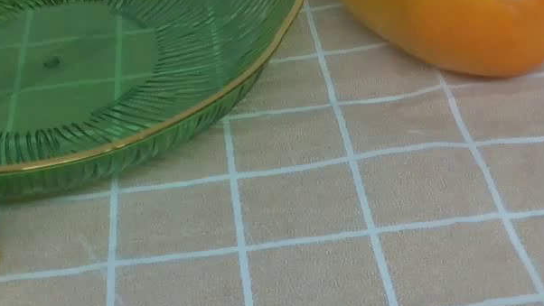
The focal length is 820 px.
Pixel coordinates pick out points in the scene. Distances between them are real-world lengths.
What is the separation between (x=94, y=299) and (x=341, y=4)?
0.696ft

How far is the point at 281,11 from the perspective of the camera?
361 mm

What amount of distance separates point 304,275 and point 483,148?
0.312 ft

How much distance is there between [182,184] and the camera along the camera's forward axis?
324mm

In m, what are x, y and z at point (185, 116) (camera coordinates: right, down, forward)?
(-0.032, -0.013, 0.300)

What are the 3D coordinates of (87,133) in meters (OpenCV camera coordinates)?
(-0.080, -0.009, 0.350)

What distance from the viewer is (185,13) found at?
420mm

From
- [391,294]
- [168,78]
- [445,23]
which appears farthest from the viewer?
[168,78]

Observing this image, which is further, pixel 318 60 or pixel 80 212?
pixel 318 60

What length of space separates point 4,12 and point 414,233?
261 millimetres

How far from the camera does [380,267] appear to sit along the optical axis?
28.3 centimetres

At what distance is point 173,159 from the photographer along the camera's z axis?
1.103 ft

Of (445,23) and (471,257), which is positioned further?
(445,23)

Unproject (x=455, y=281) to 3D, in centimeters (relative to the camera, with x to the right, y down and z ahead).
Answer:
(6.1, 4.3, 27.7)

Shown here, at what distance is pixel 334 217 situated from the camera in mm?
303

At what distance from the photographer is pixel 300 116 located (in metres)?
0.352

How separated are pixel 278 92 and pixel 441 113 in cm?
7.1

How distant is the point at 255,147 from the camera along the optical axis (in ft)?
1.113

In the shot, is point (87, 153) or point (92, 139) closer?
point (87, 153)

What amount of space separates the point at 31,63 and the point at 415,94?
18.4 cm

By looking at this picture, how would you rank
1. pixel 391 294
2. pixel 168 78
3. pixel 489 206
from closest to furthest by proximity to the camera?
1. pixel 391 294
2. pixel 489 206
3. pixel 168 78

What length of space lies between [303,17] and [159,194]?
0.140m

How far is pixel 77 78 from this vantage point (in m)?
0.384
